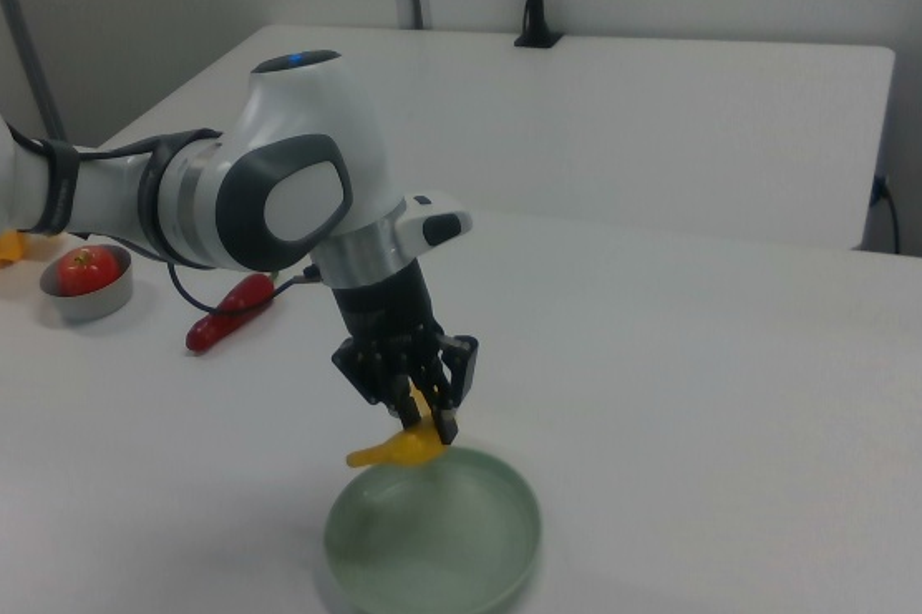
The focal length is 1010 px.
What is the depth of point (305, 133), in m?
0.71
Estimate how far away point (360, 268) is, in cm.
77.1
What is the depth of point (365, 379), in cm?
88.0
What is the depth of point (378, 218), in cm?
76.3
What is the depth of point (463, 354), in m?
0.81
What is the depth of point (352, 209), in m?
0.75
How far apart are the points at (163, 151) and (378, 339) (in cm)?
22.3
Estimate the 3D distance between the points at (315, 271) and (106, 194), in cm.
17.2
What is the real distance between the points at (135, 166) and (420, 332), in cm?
26.0
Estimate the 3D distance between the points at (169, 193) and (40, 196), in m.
0.09
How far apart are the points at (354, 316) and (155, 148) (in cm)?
20.2
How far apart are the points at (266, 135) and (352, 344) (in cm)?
23.7
